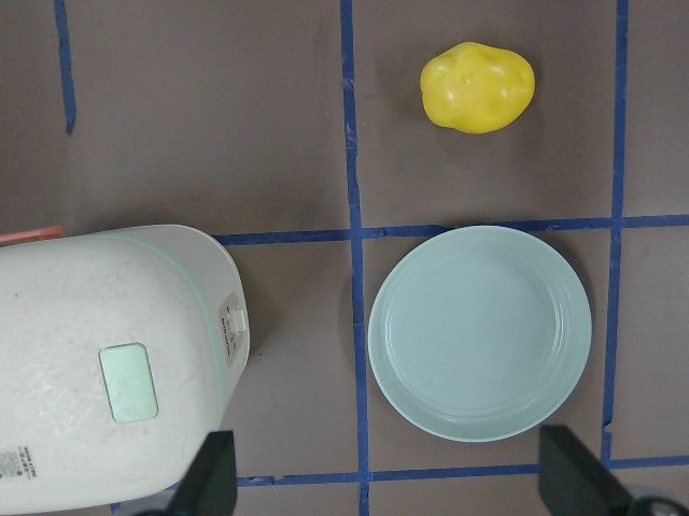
### What's the approach-axis offset to the green button at [125, 364] from the fingertips, in mm? Digits only.
118

### Which way must you shift to be aligned with the green button at [125, 364]: left or right?
left

